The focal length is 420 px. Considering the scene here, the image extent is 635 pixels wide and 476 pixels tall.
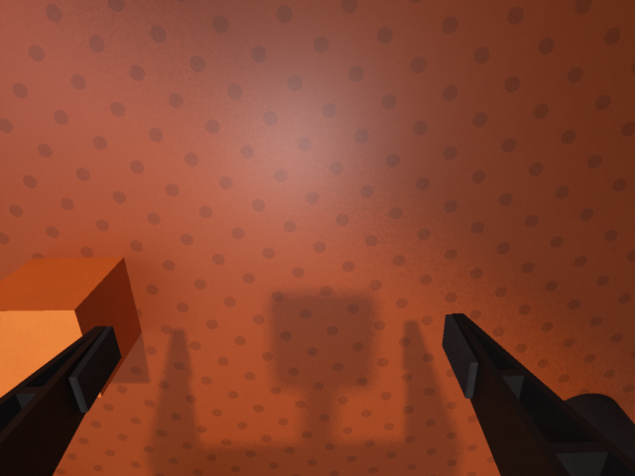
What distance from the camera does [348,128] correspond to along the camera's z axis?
0.130 meters

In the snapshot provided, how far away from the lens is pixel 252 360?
169 millimetres

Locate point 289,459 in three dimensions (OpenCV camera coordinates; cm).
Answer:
(-1.3, 10.3, 19.3)

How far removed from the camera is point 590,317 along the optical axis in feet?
0.522

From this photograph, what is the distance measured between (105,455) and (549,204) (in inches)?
8.48

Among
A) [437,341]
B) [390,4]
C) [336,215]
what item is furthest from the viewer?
[437,341]

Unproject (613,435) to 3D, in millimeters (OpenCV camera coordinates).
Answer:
(112, 75, 157)

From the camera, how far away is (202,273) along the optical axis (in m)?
0.152

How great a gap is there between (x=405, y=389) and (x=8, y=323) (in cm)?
14.3

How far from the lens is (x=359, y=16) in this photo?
4.61 inches

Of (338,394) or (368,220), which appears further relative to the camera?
(338,394)

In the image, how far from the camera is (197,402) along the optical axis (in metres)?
0.178

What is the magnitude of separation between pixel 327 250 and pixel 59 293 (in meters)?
0.086

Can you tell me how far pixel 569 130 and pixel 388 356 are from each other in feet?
0.337

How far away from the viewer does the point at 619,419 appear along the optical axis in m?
0.163

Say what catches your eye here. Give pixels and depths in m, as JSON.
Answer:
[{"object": "block", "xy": [62, 311], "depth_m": 0.119}]

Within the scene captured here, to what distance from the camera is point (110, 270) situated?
0.140 metres
